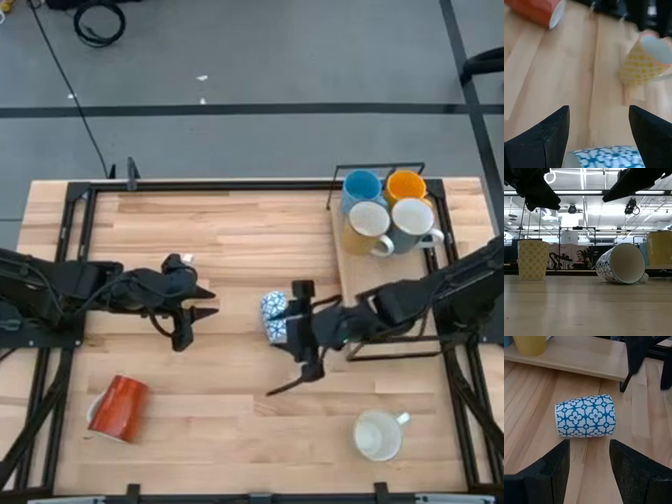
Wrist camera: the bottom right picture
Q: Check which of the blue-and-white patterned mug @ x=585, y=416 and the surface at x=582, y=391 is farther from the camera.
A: surface at x=582, y=391
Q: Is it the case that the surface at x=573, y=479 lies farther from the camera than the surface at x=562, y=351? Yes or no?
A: no
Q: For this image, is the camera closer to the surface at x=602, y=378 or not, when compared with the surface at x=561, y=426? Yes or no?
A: no
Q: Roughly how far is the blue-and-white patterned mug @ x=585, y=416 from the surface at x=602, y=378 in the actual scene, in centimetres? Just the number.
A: 22.7
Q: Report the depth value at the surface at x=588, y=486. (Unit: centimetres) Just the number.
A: 26.5
